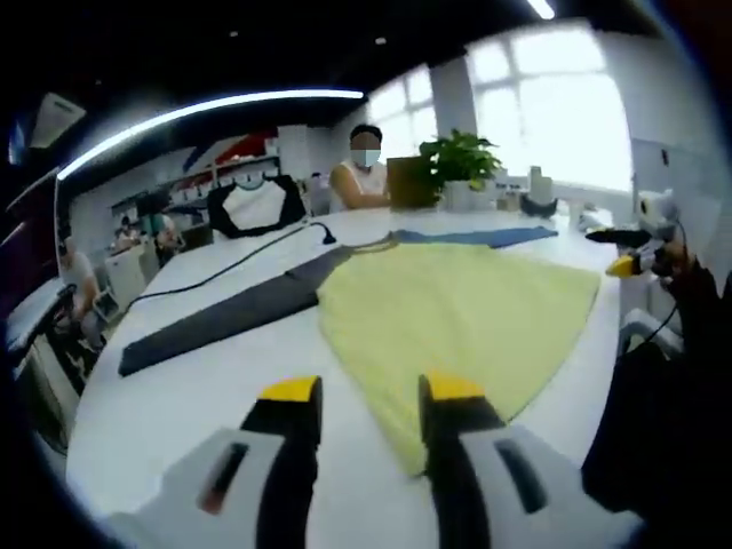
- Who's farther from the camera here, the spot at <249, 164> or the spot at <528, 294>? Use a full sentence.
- Of the two, the spot at <249, 164> and the spot at <528, 294>, the farther is the spot at <249, 164>.
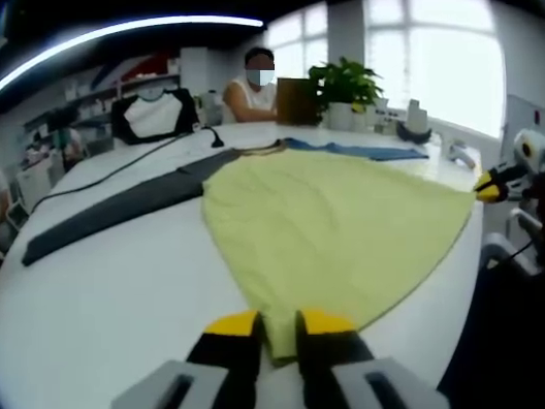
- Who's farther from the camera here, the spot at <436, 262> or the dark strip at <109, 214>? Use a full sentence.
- Of the two, the spot at <436, 262> and the dark strip at <109, 214>, the farther is the dark strip at <109, 214>.
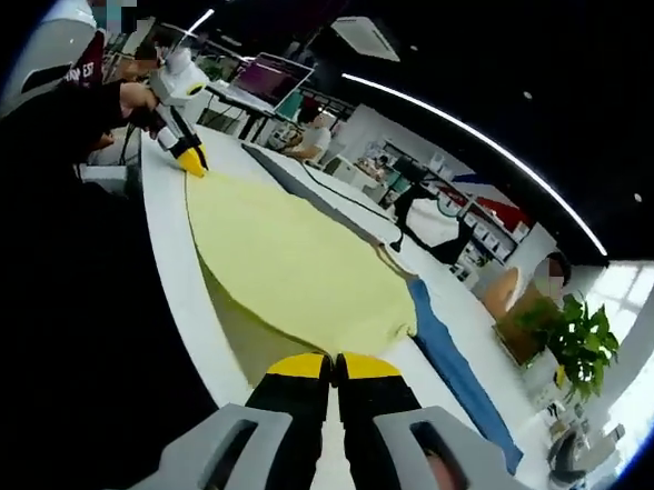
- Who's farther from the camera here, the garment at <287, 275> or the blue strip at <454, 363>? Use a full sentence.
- Of the two, the garment at <287, 275> and the blue strip at <454, 363>, the farther is the blue strip.
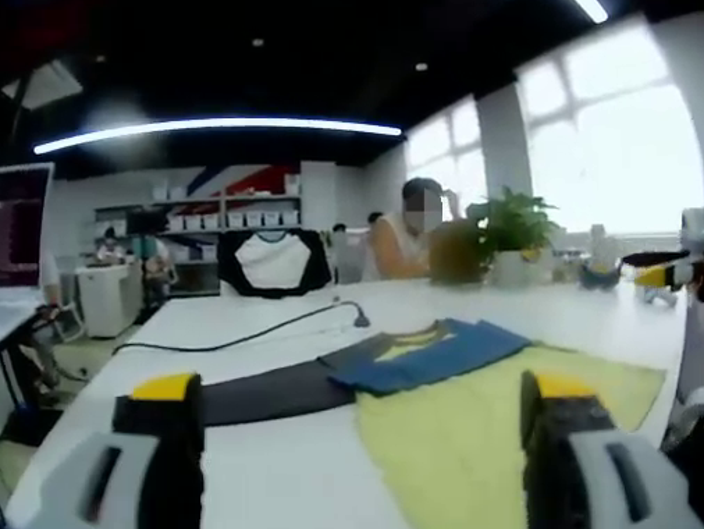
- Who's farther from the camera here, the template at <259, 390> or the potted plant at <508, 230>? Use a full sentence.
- Of the two, the template at <259, 390> and the potted plant at <508, 230>, the farther is the potted plant.
